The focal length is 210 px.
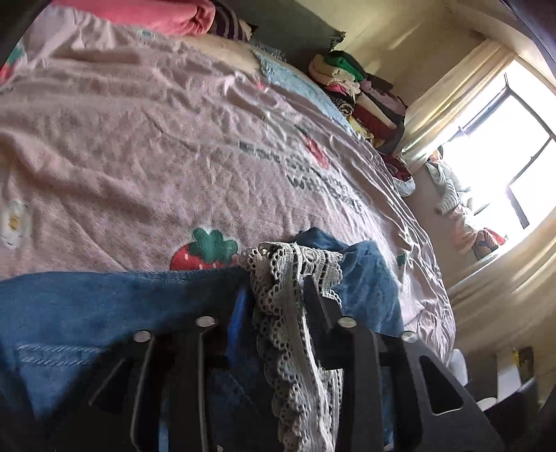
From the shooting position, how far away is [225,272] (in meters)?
0.12

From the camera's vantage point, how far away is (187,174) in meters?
0.16

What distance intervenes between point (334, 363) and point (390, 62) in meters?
2.95

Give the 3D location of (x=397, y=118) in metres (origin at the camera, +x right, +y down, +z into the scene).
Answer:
(1.135, -1.028, 1.560)

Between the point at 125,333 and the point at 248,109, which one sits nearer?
the point at 125,333

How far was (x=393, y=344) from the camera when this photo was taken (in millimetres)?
64

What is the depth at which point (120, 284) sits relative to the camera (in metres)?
0.07

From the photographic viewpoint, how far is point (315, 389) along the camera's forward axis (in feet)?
0.30

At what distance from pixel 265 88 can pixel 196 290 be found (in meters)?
0.52

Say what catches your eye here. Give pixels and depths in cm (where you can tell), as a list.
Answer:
- pink strawberry-print bedspread (139, 156): 13.7 cm
- bright window (504, 156)

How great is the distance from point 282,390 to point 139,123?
0.23m

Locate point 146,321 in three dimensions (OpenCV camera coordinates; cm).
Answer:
(-5.7, 4.1, 7.5)

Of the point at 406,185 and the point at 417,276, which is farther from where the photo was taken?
the point at 406,185

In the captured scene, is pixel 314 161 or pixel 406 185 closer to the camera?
pixel 314 161

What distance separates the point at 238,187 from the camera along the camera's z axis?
7.37 inches

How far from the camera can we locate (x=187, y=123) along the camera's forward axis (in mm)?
187

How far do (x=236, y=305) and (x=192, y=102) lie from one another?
0.766 ft

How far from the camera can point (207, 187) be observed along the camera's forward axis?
0.17 m
